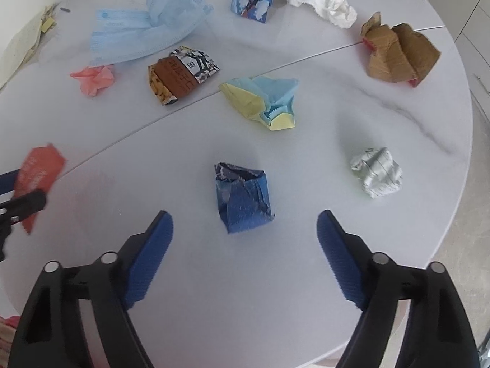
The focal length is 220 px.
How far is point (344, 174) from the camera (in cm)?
15.6
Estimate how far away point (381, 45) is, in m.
0.174
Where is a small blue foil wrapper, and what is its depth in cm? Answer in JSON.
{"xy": [243, 203], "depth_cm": 12.0}
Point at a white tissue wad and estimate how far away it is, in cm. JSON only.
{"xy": [381, 174], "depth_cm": 13.1}
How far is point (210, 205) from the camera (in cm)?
15.8
